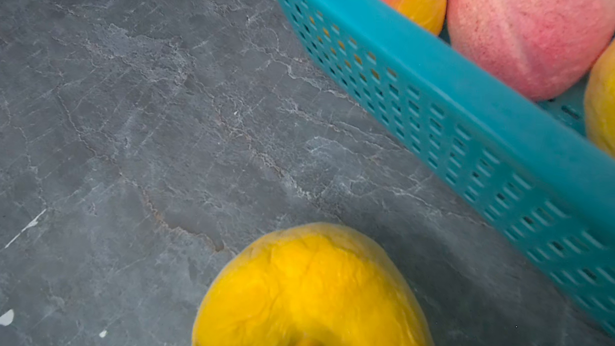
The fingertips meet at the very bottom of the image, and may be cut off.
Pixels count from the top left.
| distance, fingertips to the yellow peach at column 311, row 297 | 0.012 m. |
